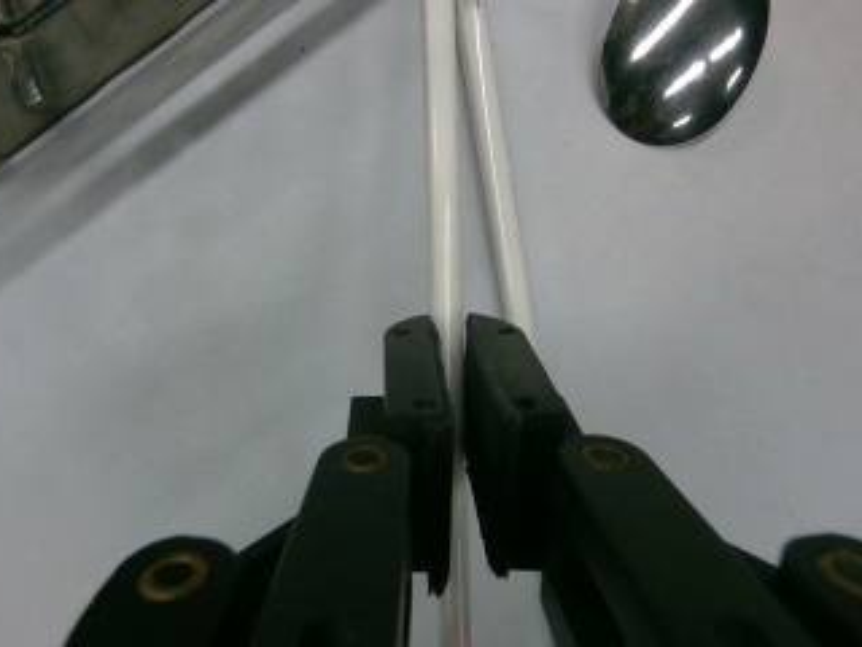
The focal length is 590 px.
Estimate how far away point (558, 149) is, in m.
0.149
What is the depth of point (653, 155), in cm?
15.0
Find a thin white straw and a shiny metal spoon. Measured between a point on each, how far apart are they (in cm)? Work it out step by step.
Thin white straw: at (475, 44), depth ≈ 15.0 cm
Shiny metal spoon: at (680, 44), depth ≈ 15.0 cm
Gap across the image ≈ 5.3 cm
Depth gap = 15.0 - 15.0 = 0.0 cm
Distance = √(gap across the image² + depth gap²) = √(5.3² + 0.0²) = 5.3 cm
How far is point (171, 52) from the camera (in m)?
0.148
